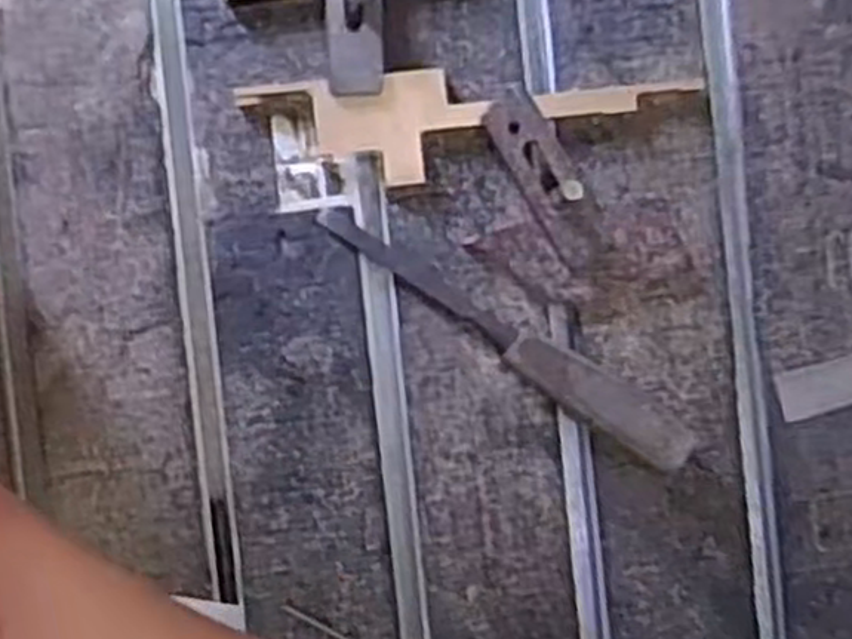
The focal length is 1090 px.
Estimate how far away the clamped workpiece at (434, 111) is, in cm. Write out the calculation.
Edges: (265, 117), (697, 80)
Physical span ≈ 23.4 cm
Span in pixels = √((697 − 265)² + (117 − 80)²) = 434 px
Distance from the camera = focal length × physical span ÷ span in pixels = 1090 × 23.4 ÷ 434 = 58.8 cm
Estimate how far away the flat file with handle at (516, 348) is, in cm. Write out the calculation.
Edges: (323, 211), (686, 462)
Physical span ≈ 23.7 cm
Span in pixels = √((686 − 323)² + (462 − 211)²) = 441 px
Distance from the camera = focal length × physical span ÷ span in pixels = 1090 × 23.7 ÷ 441 = 58.6 cm
